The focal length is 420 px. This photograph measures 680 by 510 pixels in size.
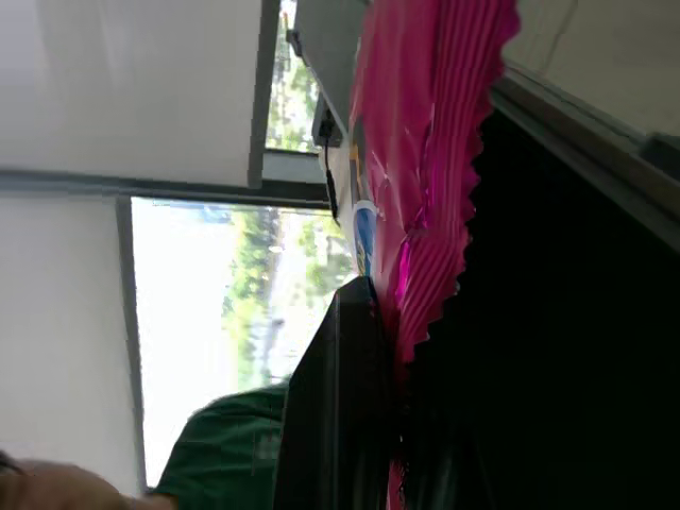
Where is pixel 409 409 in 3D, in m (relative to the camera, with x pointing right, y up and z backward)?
(0.011, -0.024, -0.066)

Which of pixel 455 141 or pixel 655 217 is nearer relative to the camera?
pixel 455 141

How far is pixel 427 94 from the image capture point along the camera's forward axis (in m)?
0.061

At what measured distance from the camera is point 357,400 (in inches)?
2.44

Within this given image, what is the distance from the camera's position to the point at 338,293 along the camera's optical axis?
0.261 feet

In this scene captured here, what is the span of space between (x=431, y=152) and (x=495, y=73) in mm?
13

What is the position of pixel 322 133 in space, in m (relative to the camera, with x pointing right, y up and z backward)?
(-0.026, 0.175, -0.592)

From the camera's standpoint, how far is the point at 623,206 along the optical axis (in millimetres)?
116

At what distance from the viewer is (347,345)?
0.068 m

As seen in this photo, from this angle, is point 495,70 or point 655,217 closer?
point 495,70

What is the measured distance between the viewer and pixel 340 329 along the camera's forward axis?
0.071m

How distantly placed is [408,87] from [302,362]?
0.154ft

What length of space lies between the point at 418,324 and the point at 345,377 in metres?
0.014

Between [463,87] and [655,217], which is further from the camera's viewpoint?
[655,217]

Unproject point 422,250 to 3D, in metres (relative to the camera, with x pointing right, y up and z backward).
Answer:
(0.012, 0.001, -0.064)

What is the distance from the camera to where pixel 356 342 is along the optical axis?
0.068m

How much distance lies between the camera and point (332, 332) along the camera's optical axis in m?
0.071

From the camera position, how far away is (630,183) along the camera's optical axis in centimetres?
11.4

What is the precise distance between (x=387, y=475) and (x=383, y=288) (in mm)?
30

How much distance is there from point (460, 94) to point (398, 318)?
0.116 feet
